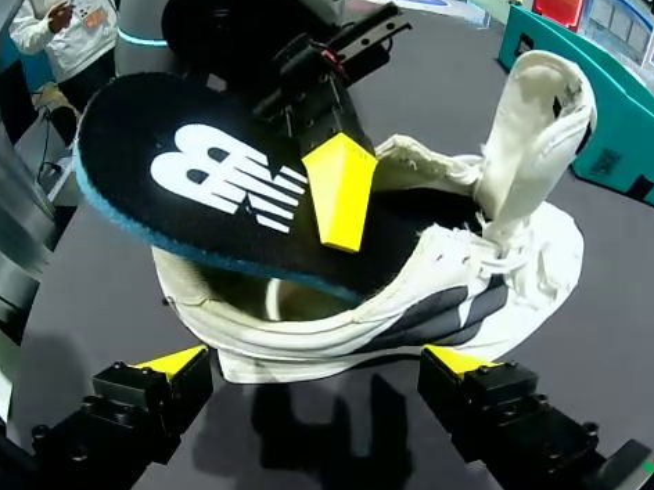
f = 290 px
From the camera's point of view, which is nearer: the spot at pixel (491, 370) or the spot at pixel (417, 429)? Reply in plain English.
Answer: Should be the spot at pixel (491, 370).
If you stretched a string from the spot at pixel (417, 429) straight to the spot at pixel (553, 356), how long would it be (mm)? Reply in plain English.
Answer: roughly 126 millimetres
In terms of distance to the camera, which is greater: the spot at pixel (322, 400) or the spot at pixel (369, 97)? Reply in plain English.
Answer: The spot at pixel (369, 97), I'd say.
How far away does the spot at pixel (553, 356) sit from the point where this was shot (mm)? Reply in plain English.
Answer: Somewhere near 169 millimetres.
depth from camera for the spot at pixel (459, 247)
(in mm) Reply in plain English.
Answer: Close to 102 millimetres.
